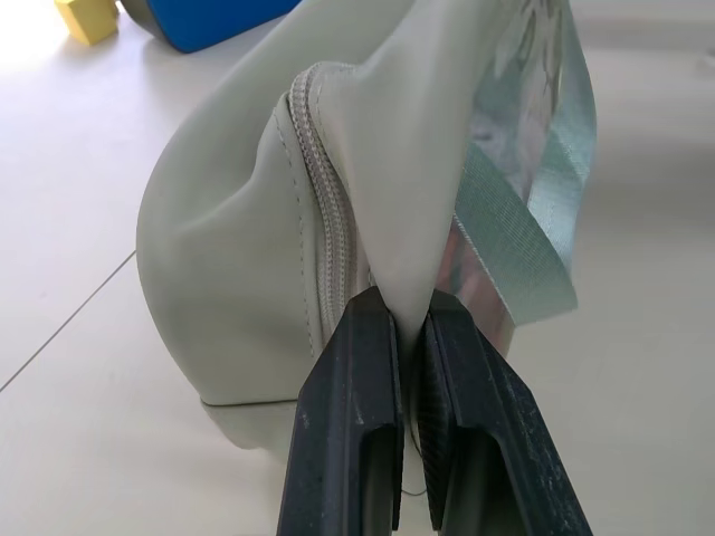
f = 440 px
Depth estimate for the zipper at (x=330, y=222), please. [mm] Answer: Its depth is about 96mm.
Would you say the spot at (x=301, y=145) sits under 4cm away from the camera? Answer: no
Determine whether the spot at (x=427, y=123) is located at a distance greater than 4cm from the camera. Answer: yes
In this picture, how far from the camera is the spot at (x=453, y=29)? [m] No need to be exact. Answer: Its depth is about 0.09m.
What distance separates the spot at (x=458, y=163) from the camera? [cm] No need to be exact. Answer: I'd estimate 8cm.
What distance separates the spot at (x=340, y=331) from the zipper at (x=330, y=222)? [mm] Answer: About 29mm.
